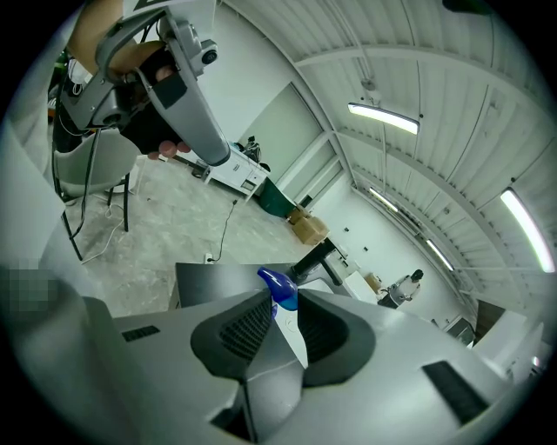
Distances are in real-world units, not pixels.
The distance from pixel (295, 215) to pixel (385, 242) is 12 feet.
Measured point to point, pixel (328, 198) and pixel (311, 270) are 16 feet apart.
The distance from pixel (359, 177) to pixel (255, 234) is 15 feet.
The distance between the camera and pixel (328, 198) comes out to 16 feet.
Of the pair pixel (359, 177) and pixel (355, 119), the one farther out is pixel (359, 177).
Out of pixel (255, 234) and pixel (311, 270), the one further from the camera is pixel (255, 234).
